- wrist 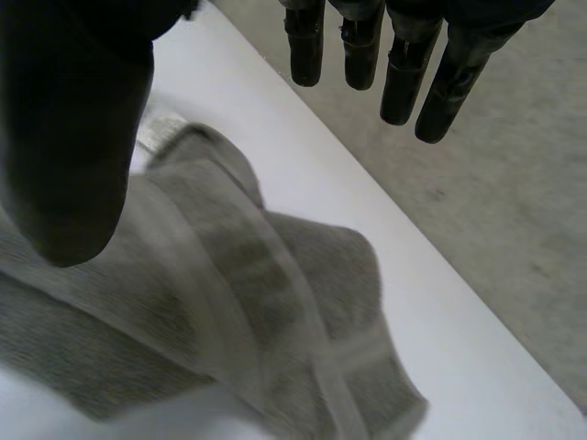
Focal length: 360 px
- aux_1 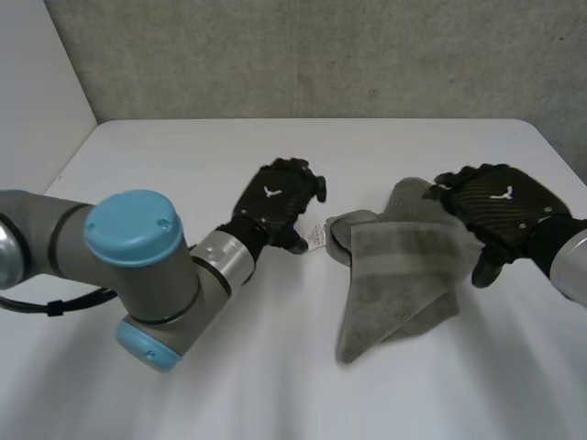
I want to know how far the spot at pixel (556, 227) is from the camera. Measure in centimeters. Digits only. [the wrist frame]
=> 57.9
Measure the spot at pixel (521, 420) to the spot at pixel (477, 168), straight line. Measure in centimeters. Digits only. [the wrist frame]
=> 39.4
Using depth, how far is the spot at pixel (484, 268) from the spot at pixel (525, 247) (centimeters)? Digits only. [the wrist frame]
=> 7.5
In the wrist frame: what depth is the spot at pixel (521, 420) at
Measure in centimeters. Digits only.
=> 50.0
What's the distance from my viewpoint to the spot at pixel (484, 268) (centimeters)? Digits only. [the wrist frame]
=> 64.9
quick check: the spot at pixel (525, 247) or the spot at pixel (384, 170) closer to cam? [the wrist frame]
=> spot at pixel (525, 247)
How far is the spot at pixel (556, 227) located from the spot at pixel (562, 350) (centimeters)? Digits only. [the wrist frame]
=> 20.8
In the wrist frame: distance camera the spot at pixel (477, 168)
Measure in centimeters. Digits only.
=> 63.6
